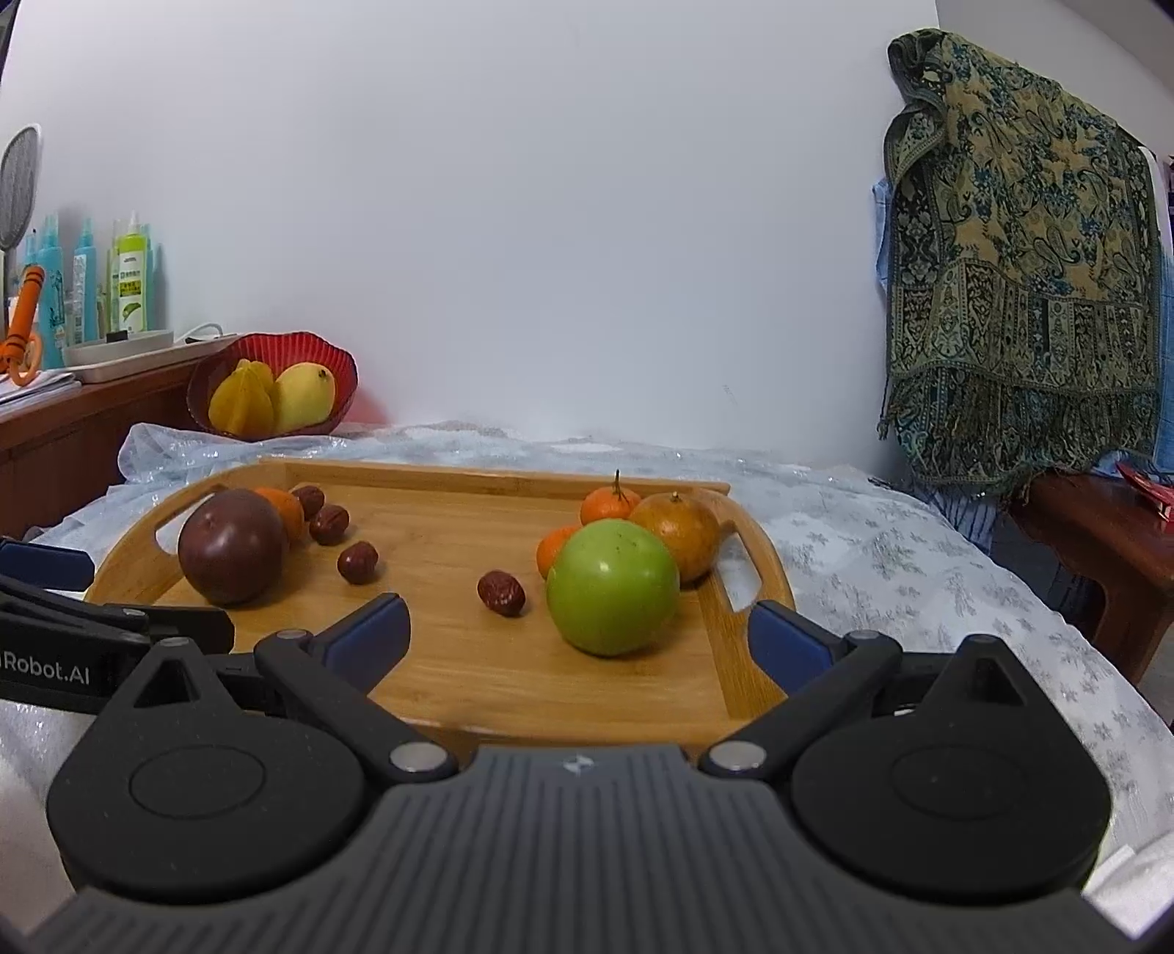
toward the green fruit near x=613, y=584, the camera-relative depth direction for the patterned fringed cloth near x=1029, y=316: closer
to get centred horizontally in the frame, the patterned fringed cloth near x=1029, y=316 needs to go left.
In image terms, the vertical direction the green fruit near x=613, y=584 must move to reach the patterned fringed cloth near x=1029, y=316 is up.
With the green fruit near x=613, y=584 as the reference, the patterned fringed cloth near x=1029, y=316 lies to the right in the picture.
